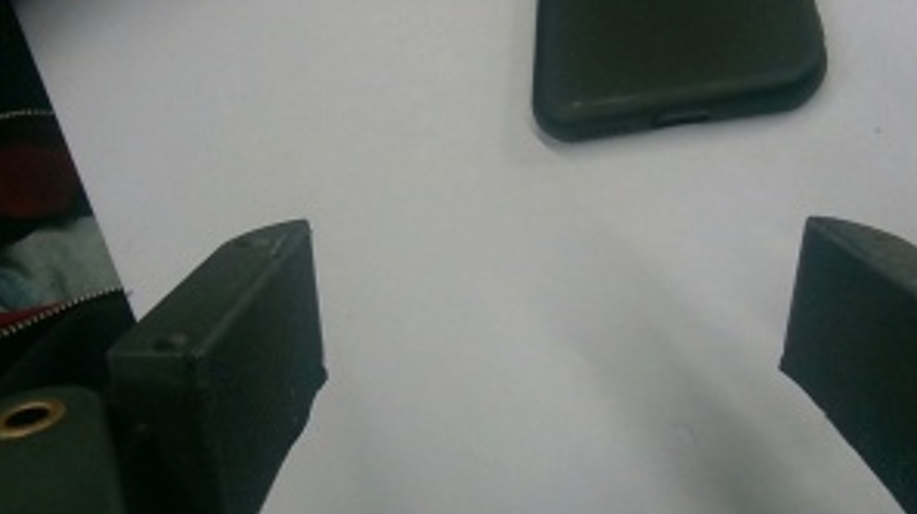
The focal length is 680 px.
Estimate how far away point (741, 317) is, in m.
0.152
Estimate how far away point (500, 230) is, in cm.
18.5
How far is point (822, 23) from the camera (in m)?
0.182
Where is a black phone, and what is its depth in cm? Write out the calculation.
Location: (680, 26)
Endpoints: (537, 21), (819, 21)
Size in the image = 819 - 537 = 282 px
Real size ≈ 7.8 cm
Depth = focal length × real size / size in the image = 680 × 7.8 / 282 = 18.8 cm
